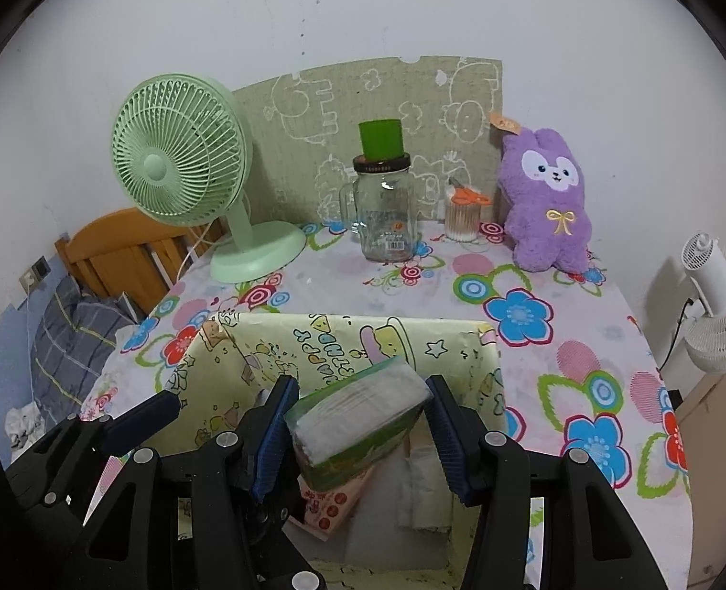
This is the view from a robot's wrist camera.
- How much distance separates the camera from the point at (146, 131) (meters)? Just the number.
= 0.230
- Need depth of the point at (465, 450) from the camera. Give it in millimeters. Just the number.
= 69
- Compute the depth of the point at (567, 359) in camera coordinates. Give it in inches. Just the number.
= 9.3
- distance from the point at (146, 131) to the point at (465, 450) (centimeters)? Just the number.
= 39.6
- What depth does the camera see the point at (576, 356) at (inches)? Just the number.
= 9.3
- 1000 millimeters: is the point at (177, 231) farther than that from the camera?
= No
